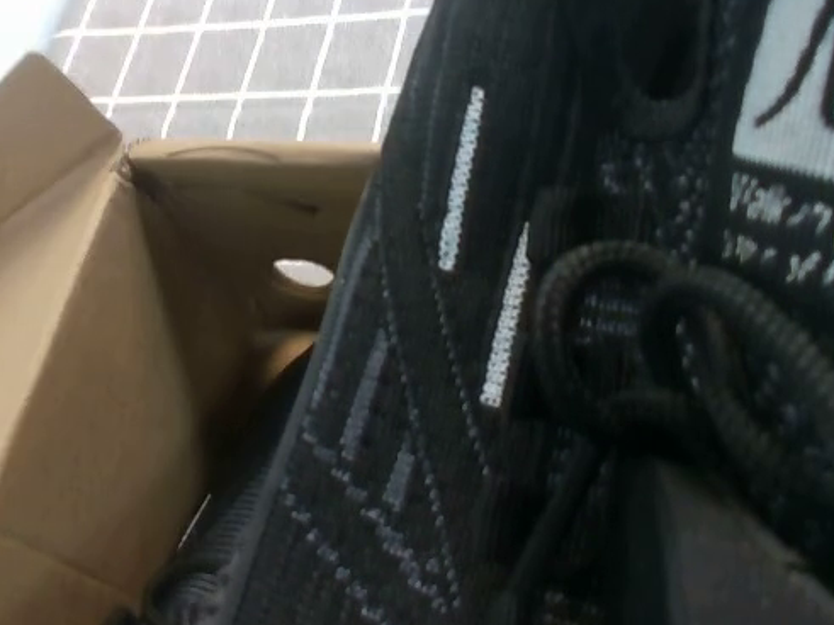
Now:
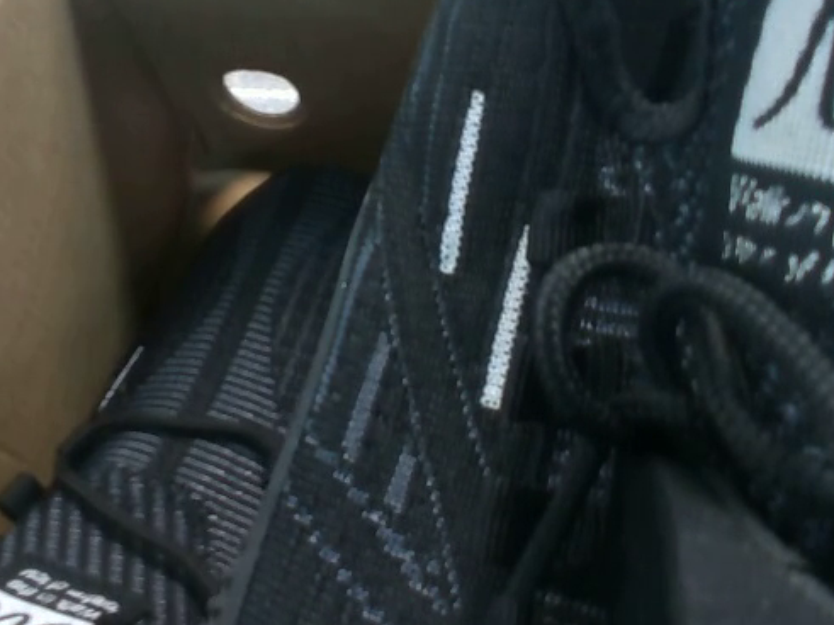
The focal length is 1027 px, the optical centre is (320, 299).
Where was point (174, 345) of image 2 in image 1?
[232, 498]
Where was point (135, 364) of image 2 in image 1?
[203, 510]
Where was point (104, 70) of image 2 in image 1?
[174, 275]
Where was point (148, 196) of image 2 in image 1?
[216, 361]
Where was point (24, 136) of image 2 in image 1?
[113, 342]
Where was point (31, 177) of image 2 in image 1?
[119, 371]
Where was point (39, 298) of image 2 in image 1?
[129, 461]
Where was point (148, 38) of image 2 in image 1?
[208, 244]
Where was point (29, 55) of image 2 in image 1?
[115, 280]
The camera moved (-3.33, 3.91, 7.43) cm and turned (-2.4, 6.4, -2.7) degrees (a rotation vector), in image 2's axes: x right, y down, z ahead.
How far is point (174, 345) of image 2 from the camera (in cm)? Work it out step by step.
Same point in image 1: (232, 498)
Lens distortion: small
Without the rotation = (232, 498) rotated by (2.4, -6.4, 2.7) degrees = (107, 449)
Parallax in y = 449 - 345 = 104 px
Pixels from centre = 449 - 299 = 150 px
Depth = (focal length * move down - pixels from centre * move ahead) / parallax = (1027 * 3.91 - 150 * 7.43) / 104 = (4015.57 - 1114.5) / 104 = 2901.07 / 104 = 27.9 cm
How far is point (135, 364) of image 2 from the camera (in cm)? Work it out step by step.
Same point in image 1: (203, 510)
Lens distortion: small
Without the rotation = (203, 510) rotated by (2.4, -6.4, 2.7) degrees = (77, 461)
Parallax in y = 461 - 364 = 97 px
Pixels from centre = 461 - 299 = 162 px
Depth = (focal length * move down - pixels from centre * move ahead) / parallax = (1027 * 3.91 - 162 * 7.43) / 97 = (4015.57 - 1203.66) / 97 = 2811.91 / 97 = 29.0 cm
